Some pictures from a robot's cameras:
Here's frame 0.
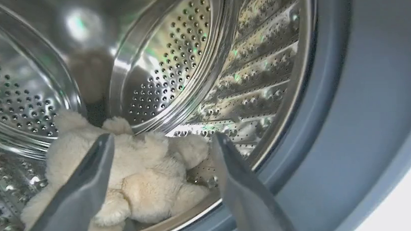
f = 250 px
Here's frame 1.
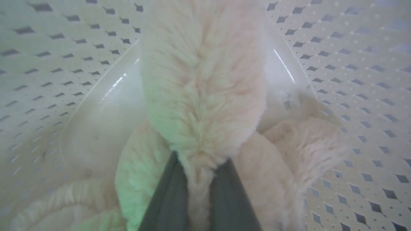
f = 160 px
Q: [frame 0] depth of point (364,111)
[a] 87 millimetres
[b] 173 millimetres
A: b
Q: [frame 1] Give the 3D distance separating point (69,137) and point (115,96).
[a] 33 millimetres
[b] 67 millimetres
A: b
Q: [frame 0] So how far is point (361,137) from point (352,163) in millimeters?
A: 20 millimetres
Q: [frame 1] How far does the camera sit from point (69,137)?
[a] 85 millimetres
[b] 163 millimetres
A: b
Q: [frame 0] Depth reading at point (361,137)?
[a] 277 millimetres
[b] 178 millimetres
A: b
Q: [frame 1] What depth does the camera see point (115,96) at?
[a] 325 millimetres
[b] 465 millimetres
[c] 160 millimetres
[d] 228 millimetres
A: c
